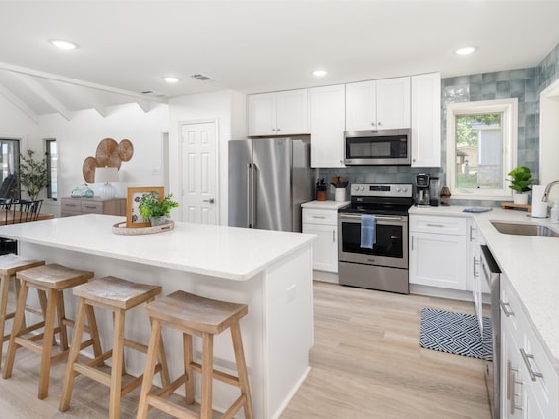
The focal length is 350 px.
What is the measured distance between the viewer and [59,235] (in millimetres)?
2334

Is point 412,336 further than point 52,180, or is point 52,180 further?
point 52,180

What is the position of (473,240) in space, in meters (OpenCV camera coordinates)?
(1.82, 0.29, 3.18)

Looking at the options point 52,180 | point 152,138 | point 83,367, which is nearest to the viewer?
point 83,367

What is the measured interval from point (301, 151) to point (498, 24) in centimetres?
226

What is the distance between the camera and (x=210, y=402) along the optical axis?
1.51m

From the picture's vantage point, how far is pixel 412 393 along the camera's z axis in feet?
6.58

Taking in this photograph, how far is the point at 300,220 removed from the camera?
4138 mm

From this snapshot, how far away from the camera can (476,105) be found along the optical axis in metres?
3.70

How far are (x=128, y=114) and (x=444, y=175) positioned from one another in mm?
5126

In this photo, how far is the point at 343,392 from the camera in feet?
6.72

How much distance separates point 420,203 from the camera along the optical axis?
3862mm

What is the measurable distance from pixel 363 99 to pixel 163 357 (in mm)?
3316

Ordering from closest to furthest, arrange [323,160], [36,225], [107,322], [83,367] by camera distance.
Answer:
[83,367]
[107,322]
[36,225]
[323,160]

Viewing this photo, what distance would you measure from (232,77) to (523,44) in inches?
110

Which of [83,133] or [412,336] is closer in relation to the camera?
[412,336]

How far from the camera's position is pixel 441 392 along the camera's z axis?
200 centimetres

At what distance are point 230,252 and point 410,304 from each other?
2297 millimetres

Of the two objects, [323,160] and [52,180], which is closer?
[323,160]

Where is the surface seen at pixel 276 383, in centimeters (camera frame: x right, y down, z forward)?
(-1, 93, 184)

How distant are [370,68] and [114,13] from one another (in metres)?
2.34

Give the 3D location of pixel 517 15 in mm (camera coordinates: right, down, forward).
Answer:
(1658, -1356, 2351)

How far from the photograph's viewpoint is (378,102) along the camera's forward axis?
12.8ft
